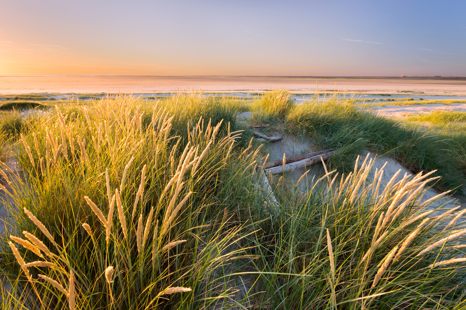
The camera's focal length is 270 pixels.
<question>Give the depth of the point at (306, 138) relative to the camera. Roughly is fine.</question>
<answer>About 4.79 metres from the camera.</answer>
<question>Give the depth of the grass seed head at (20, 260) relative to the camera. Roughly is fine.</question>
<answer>About 1.20 metres from the camera.</answer>
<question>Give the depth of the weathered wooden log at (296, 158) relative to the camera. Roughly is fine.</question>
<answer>About 4.05 metres from the camera.</answer>
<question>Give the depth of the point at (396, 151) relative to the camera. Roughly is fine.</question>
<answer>About 4.74 metres from the camera.</answer>
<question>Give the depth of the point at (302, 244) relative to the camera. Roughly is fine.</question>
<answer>About 1.98 metres from the camera.</answer>
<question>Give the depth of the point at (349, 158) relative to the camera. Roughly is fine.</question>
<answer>About 4.23 metres from the camera.</answer>
